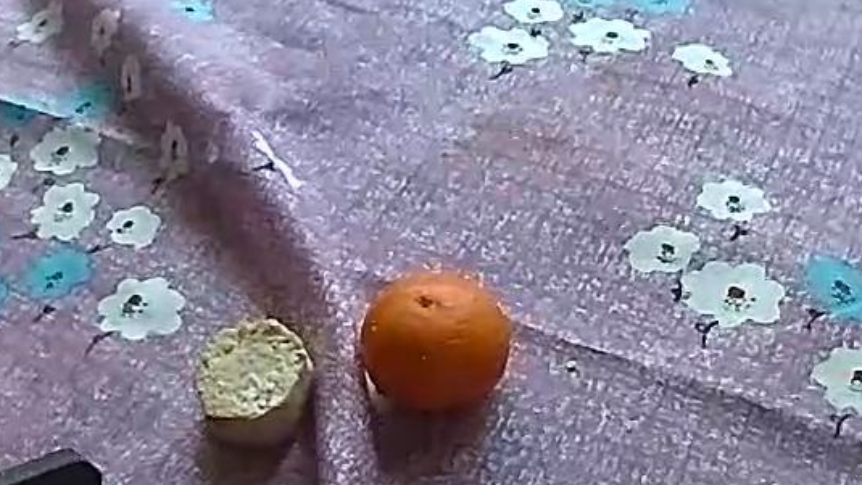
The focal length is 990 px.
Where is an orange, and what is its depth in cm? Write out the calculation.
Location: (437, 337)
Endpoints: (360, 341), (509, 341)
Apparent size = 509 − 360 = 149 px
True size ≈ 3.4 cm
Distance = focal length × true size ÷ apparent size = 990 × 3.4 ÷ 149 = 22.6 cm
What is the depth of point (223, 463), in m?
0.231
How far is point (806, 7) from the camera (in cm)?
34.5
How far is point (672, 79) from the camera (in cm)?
31.6
